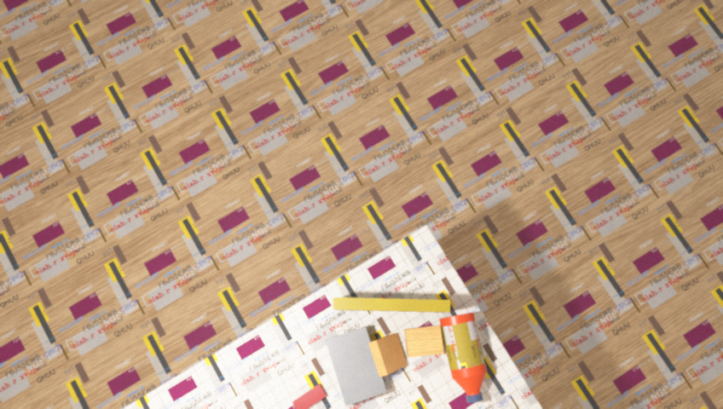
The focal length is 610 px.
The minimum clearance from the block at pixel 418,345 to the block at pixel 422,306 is 2.5 cm.
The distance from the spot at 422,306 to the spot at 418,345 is 10.1 cm.
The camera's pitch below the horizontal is 79 deg.
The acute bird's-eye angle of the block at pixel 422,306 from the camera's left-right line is 1 deg.
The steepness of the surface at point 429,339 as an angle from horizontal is 0 deg.
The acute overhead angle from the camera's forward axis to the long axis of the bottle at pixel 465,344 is 10 deg.
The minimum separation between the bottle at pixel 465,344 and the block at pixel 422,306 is 1.0 cm.
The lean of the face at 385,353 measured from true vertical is 38 deg.
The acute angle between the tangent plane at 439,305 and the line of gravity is 90 deg.
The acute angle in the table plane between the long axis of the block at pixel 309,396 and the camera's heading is 59 deg.
